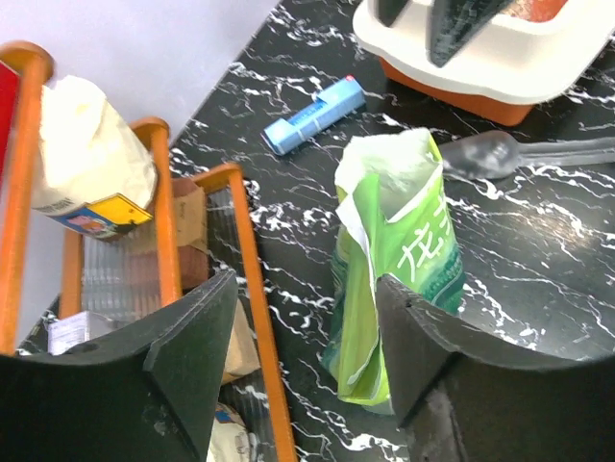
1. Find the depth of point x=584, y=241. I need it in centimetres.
43.2
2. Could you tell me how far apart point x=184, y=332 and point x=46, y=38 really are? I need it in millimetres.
538
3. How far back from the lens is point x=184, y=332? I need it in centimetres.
9.4
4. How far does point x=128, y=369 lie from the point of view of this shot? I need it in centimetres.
6.5
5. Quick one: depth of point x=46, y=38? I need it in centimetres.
45.8
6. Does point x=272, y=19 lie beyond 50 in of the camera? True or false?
False.
